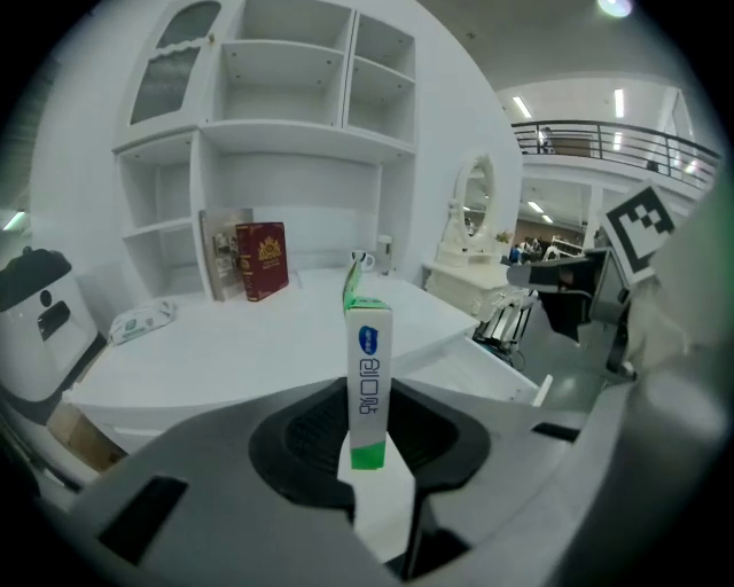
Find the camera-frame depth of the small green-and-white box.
3.4 in
